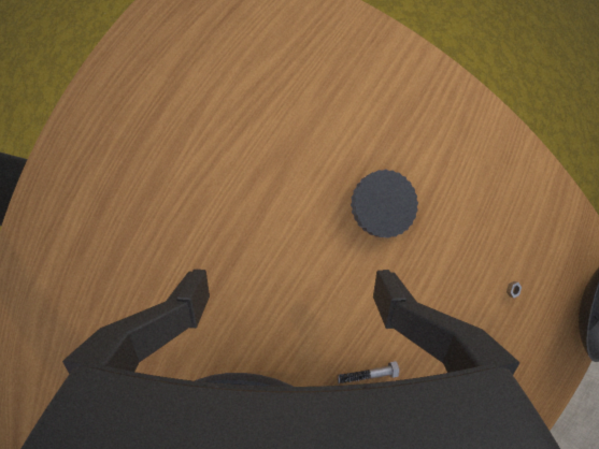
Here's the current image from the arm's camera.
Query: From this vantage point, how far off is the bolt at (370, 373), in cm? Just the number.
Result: 20.5
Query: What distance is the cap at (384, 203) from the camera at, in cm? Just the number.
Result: 20.2
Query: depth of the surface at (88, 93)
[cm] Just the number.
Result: 19.8
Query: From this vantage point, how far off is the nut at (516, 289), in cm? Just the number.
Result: 22.0
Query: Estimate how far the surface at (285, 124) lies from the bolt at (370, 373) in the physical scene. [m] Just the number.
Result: 0.196
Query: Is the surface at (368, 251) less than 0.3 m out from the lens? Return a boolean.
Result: true
